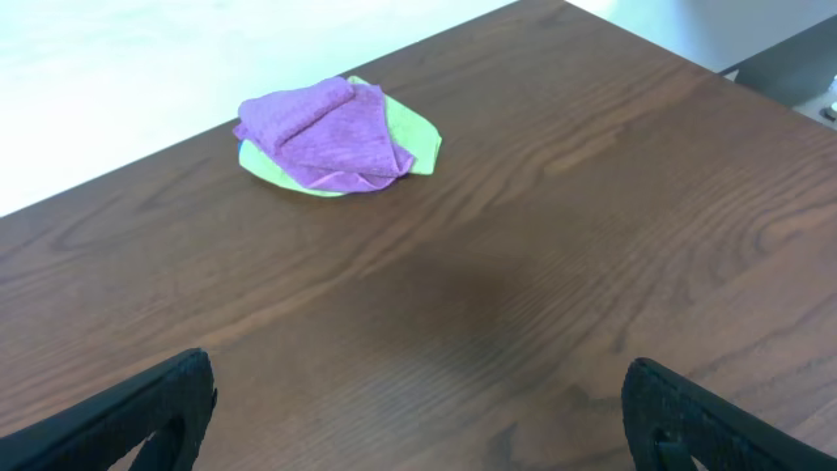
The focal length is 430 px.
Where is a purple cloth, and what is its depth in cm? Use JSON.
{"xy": [315, 126], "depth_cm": 45.2}
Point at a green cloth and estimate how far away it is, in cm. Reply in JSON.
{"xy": [413, 132], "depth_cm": 48.5}
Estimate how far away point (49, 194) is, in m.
0.565
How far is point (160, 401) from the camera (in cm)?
7.7
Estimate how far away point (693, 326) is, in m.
0.337
